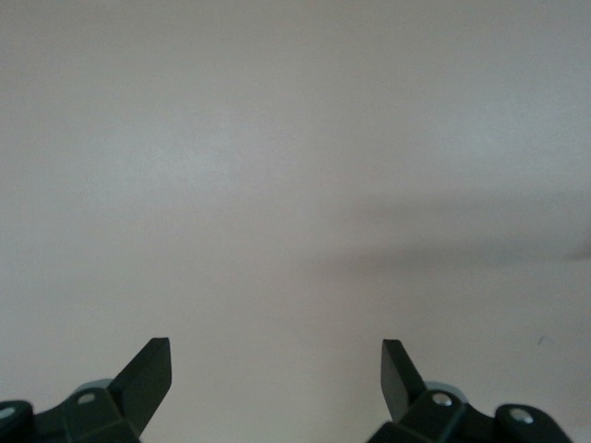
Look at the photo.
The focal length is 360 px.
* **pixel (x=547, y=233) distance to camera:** 62.0 cm
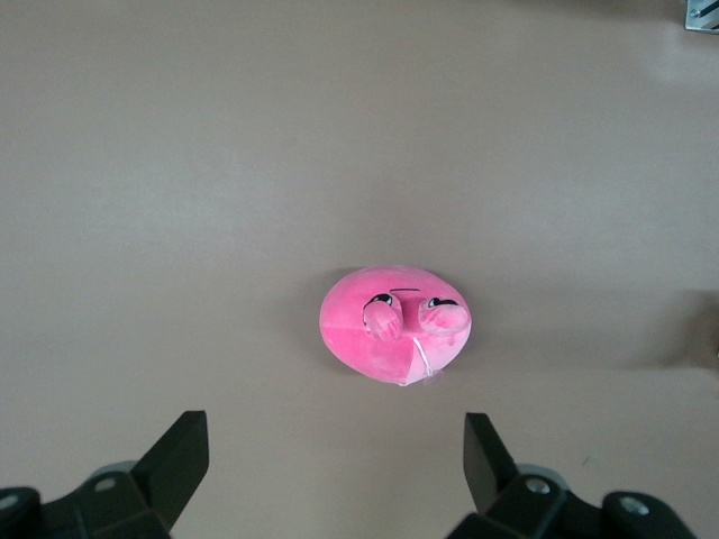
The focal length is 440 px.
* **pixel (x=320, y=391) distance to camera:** 64.3 cm
